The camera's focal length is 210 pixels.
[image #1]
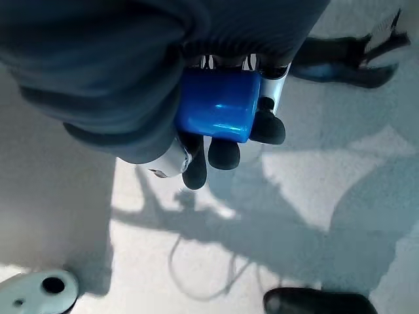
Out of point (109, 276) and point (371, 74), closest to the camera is point (371, 74).
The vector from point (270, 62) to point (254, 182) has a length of 33 cm.
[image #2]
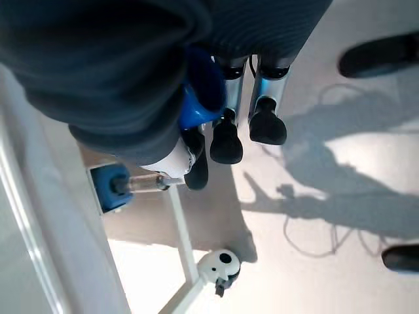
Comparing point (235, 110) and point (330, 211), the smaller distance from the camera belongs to point (235, 110).
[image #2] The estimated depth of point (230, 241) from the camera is 71 cm.
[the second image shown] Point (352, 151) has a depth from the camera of 49 cm.
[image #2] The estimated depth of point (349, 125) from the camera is 48 cm.
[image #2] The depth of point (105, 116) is 6 cm.
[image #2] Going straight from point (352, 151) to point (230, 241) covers 45 cm.
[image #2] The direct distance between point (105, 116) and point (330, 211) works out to 61 cm.
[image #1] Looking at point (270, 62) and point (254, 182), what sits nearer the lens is point (270, 62).
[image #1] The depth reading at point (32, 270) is 47 cm.
